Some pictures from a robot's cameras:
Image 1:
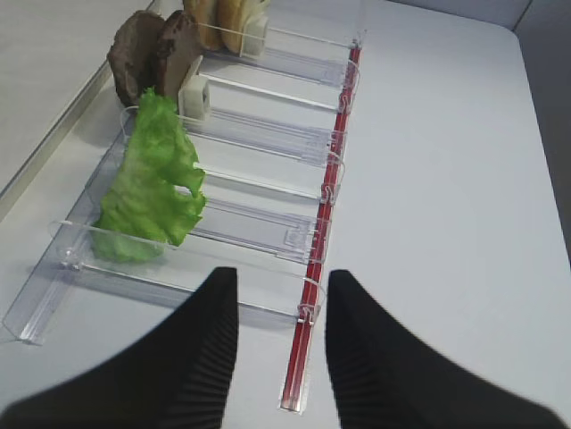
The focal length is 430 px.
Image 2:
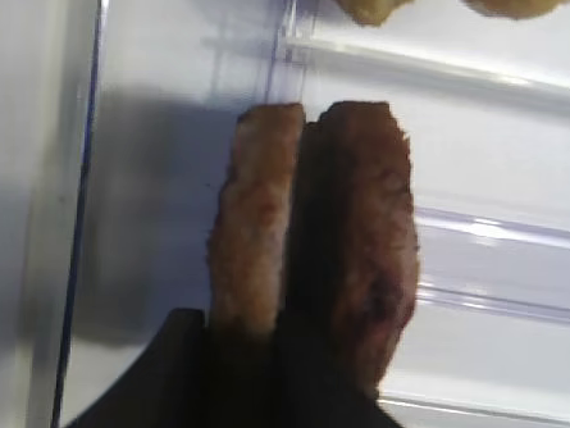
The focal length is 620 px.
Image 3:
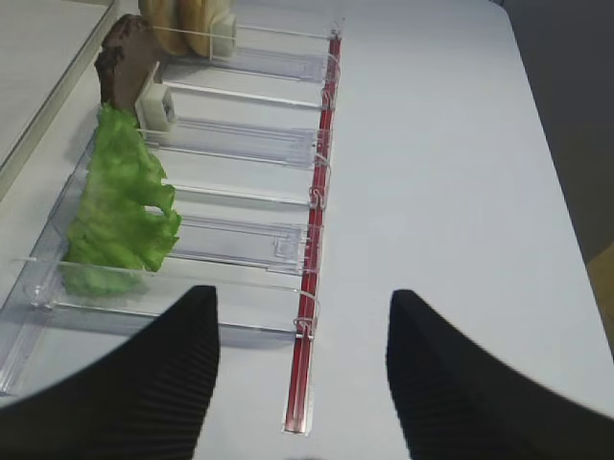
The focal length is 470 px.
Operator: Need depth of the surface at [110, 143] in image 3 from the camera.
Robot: Around 26.6cm
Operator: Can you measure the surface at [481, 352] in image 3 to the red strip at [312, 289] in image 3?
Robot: Around 23.5cm
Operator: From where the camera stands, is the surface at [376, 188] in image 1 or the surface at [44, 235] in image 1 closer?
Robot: The surface at [44, 235] in image 1
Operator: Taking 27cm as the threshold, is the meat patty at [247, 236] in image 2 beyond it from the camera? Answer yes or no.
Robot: No
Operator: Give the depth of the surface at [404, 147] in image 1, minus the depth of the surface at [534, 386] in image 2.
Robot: 16.4cm
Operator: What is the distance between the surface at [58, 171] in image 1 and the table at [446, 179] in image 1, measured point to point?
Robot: Around 33.1cm
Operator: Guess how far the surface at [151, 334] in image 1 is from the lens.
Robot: Around 8.1cm
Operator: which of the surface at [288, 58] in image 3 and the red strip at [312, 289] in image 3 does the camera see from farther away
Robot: The surface at [288, 58] in image 3
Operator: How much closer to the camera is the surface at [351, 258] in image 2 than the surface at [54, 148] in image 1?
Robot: 22.7cm
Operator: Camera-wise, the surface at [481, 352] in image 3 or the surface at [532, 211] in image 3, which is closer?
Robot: The surface at [481, 352] in image 3
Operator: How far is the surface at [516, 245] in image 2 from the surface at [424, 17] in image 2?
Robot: Around 8.9cm
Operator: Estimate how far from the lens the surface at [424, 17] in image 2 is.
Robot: Around 21.3cm
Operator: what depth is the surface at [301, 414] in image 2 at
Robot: Around 8.4cm
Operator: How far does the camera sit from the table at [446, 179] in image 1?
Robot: Around 39.7cm
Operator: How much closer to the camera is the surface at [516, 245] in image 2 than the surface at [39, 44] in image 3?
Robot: 21.3cm
